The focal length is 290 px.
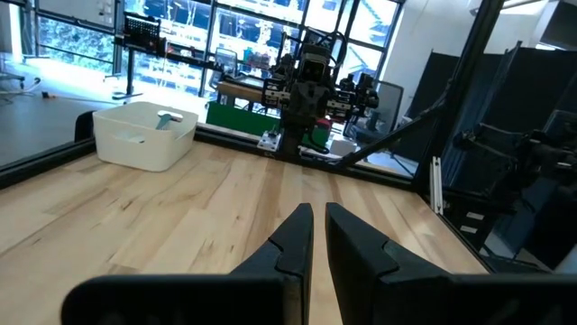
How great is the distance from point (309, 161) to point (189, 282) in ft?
2.392

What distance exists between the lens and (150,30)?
380.1 centimetres

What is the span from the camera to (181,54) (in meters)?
4.064

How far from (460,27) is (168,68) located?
418.9 cm

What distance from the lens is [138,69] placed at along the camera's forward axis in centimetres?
411.7

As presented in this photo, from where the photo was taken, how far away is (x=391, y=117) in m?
3.513

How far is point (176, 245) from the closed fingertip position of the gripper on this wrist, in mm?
301

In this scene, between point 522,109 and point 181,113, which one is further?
point 522,109

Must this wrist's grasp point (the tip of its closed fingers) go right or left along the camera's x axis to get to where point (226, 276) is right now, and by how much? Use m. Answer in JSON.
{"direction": "left", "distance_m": 0.018}

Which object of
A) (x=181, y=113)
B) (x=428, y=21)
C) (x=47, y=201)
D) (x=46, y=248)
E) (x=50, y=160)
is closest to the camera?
(x=46, y=248)

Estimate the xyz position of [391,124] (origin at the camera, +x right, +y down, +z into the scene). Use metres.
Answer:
(1.211, -0.500, 3.518)

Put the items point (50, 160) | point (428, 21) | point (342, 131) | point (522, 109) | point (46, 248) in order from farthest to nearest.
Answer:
point (428, 21) → point (342, 131) → point (522, 109) → point (50, 160) → point (46, 248)

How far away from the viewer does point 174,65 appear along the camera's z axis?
412.2cm

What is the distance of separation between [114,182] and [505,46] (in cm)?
463.4

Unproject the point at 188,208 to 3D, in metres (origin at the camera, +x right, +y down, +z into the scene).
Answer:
(-0.156, 0.065, 0.444)

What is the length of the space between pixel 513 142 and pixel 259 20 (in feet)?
13.242

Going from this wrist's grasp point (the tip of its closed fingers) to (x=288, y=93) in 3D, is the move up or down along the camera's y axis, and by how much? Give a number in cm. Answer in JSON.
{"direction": "up", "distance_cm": 16.2}

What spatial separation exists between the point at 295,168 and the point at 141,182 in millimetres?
360

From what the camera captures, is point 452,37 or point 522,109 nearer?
point 522,109

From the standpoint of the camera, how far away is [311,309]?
0.314 metres

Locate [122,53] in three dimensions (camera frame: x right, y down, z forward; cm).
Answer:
(-244.1, -161.3, 417.6)

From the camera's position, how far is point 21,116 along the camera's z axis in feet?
9.208

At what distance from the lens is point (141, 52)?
12.832ft

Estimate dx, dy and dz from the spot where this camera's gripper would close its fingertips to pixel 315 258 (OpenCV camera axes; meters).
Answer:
(0.022, 0.108, 0.291)

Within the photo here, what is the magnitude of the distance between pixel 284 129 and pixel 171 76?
3.993 meters

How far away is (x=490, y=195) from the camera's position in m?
0.803

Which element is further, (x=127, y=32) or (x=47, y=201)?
(x=127, y=32)
